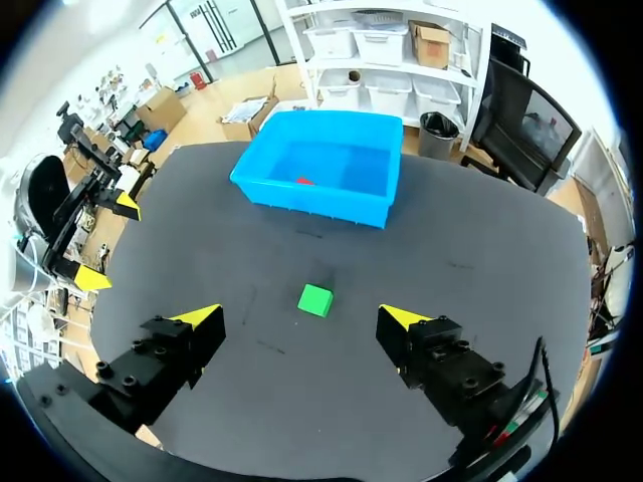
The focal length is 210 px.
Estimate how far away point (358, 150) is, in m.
0.34
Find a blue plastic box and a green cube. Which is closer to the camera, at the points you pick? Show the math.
Blue plastic box: at (327, 163), depth ≈ 34.4 cm
Green cube: at (315, 300), depth ≈ 22.4 cm
Depths: 22.4 < 34.4
Closer to the camera: green cube
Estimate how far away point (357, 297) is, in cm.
24.2
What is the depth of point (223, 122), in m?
1.38
